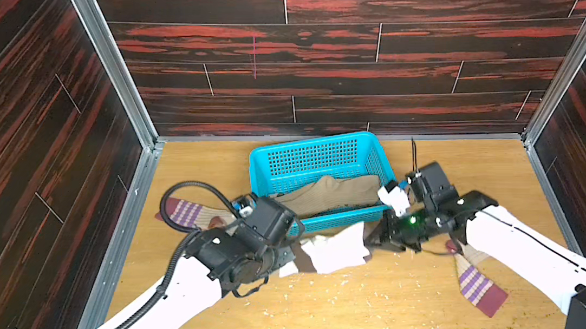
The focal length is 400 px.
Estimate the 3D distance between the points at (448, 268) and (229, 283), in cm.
61.6
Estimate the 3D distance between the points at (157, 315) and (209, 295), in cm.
6.3
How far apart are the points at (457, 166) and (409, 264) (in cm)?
35.7
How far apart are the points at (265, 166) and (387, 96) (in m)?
0.40
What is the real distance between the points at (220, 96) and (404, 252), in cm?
67.3
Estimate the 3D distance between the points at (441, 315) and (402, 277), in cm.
11.9
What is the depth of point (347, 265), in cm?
84.2
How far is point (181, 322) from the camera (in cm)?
48.6
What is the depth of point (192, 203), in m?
1.06
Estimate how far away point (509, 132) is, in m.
1.27
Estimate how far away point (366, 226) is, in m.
0.83
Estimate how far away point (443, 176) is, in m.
0.69
